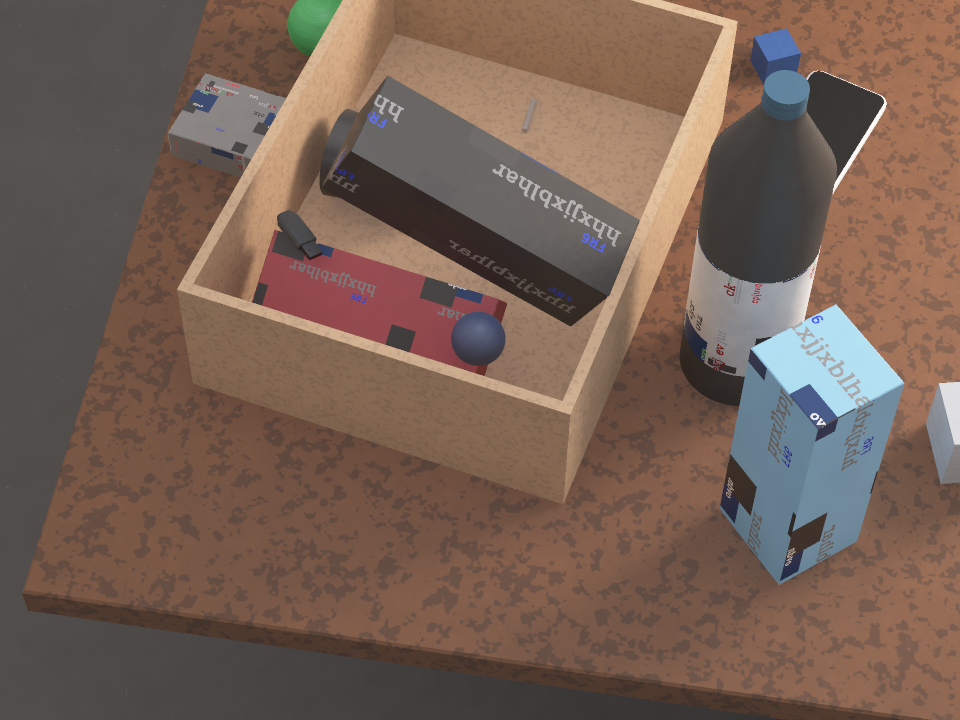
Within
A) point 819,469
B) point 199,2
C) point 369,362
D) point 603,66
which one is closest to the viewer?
point 819,469

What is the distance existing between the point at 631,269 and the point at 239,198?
11.63 inches

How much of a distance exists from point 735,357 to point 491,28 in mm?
392

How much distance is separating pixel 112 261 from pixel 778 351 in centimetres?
123.3

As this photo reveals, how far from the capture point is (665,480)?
162.4 cm

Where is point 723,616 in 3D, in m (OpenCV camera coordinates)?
(0.174, 0.183, 1.559)

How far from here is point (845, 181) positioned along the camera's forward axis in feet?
5.877

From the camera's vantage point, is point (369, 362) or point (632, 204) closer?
point (369, 362)

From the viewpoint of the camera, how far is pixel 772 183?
1463 millimetres

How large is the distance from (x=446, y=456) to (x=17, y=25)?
51.84 inches

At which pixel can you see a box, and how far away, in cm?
(808, 442), 142.7 cm

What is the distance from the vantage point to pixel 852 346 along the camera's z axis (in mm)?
1443

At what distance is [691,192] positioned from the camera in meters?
1.774

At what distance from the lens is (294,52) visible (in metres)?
1.867

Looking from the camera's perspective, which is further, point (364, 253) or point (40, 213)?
point (40, 213)

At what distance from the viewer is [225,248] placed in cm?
161.9

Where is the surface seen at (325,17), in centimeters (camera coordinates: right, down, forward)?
(-12.9, -28.5, 181.9)

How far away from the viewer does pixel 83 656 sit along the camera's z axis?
2214 mm
